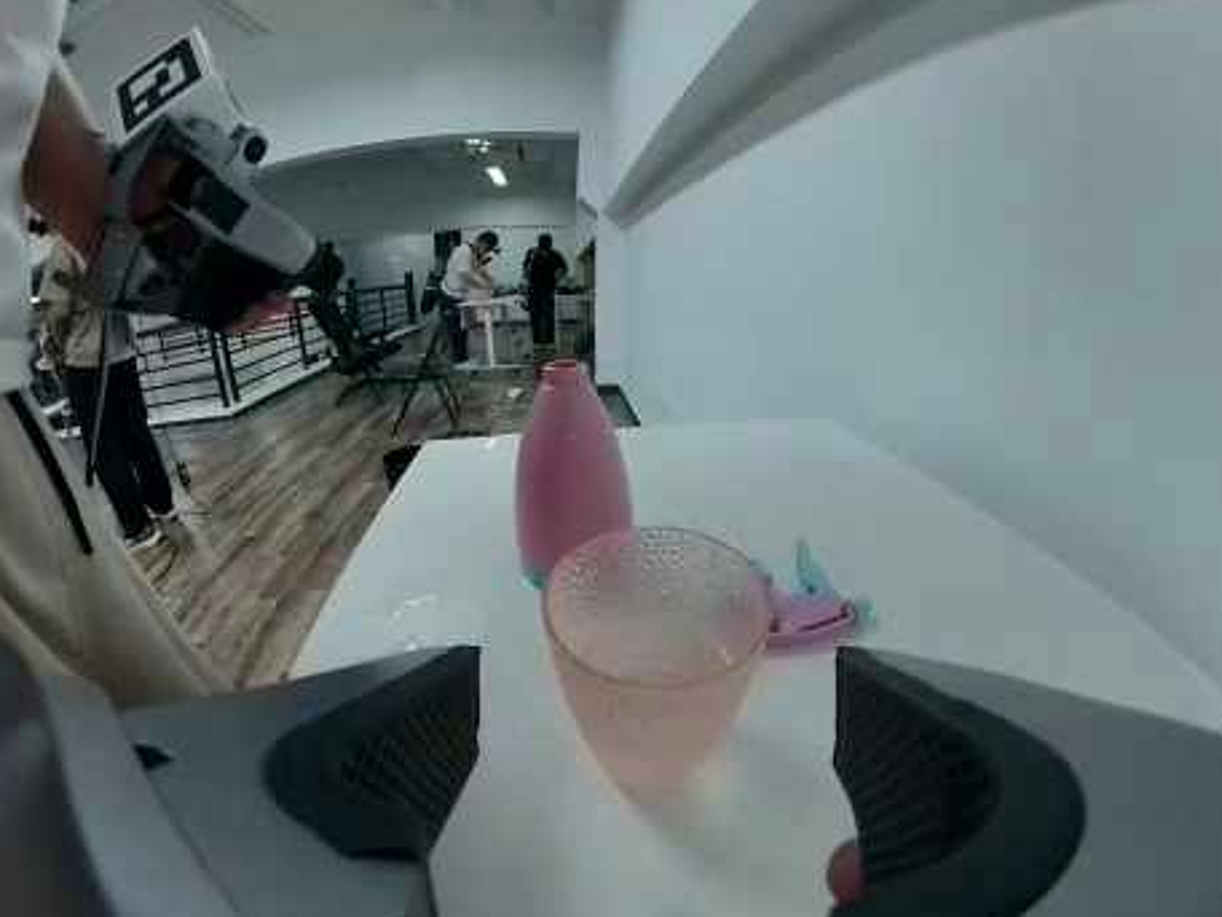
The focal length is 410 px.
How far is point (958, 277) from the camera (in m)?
0.413
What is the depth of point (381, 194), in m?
3.801
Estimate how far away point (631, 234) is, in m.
2.587
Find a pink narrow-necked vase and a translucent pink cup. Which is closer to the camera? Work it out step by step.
Pink narrow-necked vase: pixel (569, 497), depth ≈ 24.1 cm
Translucent pink cup: pixel (652, 615), depth ≈ 16.3 cm
Depths: 16.3 < 24.1
Answer: translucent pink cup
